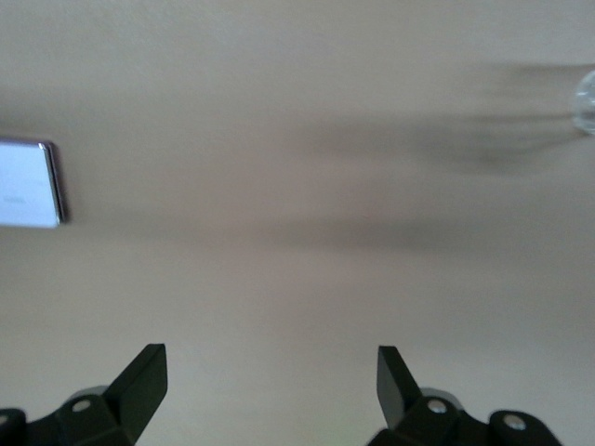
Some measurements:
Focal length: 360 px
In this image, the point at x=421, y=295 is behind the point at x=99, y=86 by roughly 9 cm.
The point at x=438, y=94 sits 33 cm from the camera.
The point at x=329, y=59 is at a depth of 32 cm.
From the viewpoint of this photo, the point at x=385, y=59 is 32 cm away.
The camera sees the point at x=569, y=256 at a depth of 40 cm.
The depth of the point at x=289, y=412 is 49 cm.
